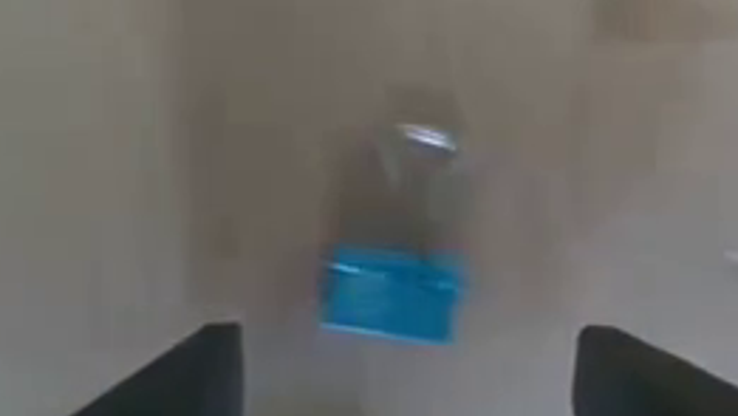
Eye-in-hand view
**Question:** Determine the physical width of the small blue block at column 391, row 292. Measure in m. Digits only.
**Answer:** 0.010

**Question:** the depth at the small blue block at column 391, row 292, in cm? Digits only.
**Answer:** 11.3

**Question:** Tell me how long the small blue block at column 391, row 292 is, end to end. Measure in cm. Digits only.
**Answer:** 1.7

